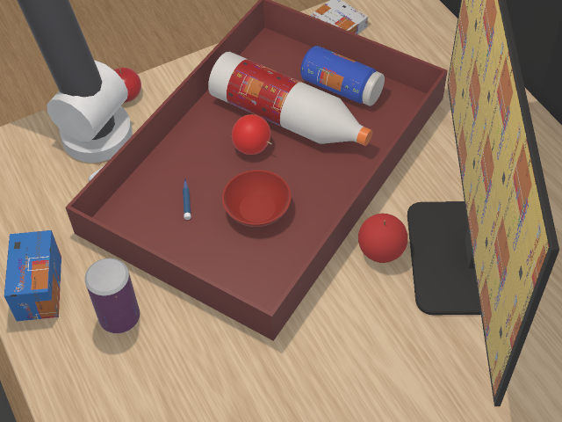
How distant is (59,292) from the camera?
4.966 feet

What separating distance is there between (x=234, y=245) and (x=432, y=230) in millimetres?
332

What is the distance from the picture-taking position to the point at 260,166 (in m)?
1.66

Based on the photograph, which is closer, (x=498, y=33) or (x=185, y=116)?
(x=498, y=33)

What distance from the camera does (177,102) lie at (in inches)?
66.86

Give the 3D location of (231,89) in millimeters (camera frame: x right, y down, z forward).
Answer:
(-90, -220, 1691)

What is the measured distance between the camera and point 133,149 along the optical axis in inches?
64.15

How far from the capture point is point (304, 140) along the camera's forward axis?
1.70m

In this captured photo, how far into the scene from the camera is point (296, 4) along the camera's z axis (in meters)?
3.11

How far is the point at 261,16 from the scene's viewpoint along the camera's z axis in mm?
1847

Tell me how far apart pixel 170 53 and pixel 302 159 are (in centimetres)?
143.5

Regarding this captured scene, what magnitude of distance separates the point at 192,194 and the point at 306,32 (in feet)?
1.40

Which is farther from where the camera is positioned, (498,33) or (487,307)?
(487,307)

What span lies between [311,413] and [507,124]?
516mm

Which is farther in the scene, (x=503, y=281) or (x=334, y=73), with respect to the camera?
(x=334, y=73)

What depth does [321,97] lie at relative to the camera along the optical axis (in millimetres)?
1642

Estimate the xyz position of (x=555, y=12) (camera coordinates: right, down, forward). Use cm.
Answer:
(46.8, -33.8, 159.3)
